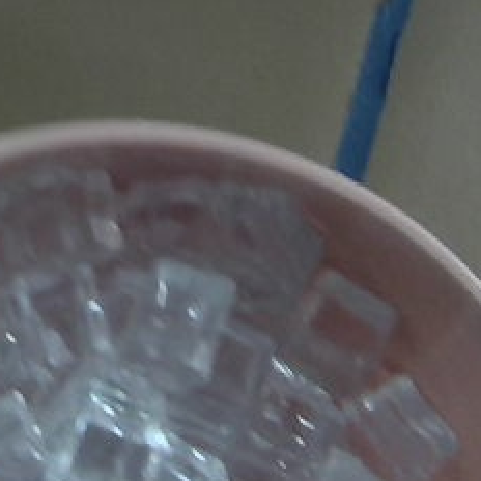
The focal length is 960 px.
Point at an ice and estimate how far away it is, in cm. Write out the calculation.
Pixel: (397, 430)
Opposite edges: (365, 394), (431, 476)
Apparent span = sqrt((431 - 365)^2 + (476 - 394)^2) = 105 px
Actual span: about 2.6 cm
Distance from the camera = focal length * actual span / apparent span = 960 * 2.6 / 105 = 23.8 cm
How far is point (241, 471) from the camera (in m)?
0.241
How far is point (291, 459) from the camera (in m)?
0.242
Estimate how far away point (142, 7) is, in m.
0.289
